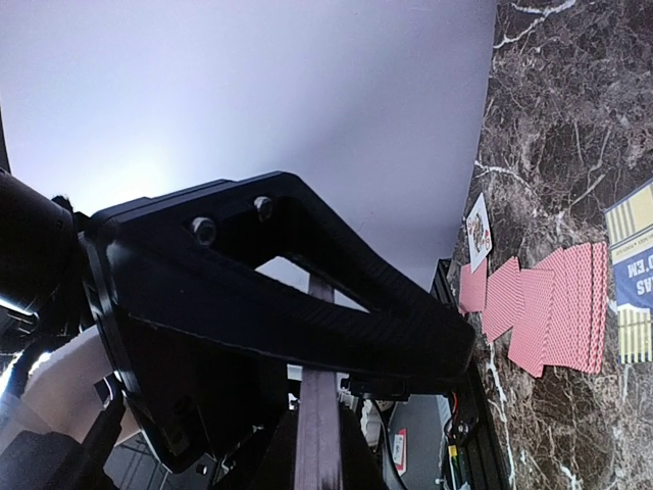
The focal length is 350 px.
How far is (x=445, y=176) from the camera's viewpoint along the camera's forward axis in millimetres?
510

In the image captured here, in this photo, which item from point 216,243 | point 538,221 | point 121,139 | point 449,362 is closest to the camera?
point 449,362

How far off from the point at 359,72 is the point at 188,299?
468 mm

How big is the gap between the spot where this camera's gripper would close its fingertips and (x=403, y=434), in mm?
638

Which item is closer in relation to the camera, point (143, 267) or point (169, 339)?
point (143, 267)

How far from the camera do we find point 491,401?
1.021 feet

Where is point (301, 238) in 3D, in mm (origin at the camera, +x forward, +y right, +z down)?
(101, -5, -2)

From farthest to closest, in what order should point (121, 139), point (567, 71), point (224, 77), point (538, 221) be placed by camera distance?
point (121, 139) → point (224, 77) → point (538, 221) → point (567, 71)

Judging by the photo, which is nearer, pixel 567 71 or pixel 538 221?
pixel 567 71

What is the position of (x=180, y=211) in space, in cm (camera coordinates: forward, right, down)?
(8.0, -3.3, -0.8)

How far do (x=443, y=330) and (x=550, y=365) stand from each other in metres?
0.23

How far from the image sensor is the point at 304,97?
1.571 ft

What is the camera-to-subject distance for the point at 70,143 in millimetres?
562

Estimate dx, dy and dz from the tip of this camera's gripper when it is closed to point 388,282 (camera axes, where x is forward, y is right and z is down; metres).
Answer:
(-0.011, 0.017, -0.043)

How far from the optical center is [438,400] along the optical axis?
1.535 feet

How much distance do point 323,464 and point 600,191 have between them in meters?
0.24

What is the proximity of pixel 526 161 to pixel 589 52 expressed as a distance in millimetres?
132

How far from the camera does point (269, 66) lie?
1.505 feet

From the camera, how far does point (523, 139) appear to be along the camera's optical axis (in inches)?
11.84

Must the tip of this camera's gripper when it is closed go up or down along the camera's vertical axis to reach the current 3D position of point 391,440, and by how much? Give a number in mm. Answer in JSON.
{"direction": "down", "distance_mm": 391}

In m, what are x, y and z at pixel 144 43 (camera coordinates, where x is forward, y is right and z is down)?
(0.448, -0.277, -0.323)

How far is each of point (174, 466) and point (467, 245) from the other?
1.432 ft

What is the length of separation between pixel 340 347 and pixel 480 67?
49.8 cm

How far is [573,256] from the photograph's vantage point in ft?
0.69

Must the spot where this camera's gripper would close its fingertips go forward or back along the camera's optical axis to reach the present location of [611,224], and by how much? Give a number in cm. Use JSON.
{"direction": "forward", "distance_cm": 6.0}

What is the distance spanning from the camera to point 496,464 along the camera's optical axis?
0.26m

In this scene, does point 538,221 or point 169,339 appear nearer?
point 169,339
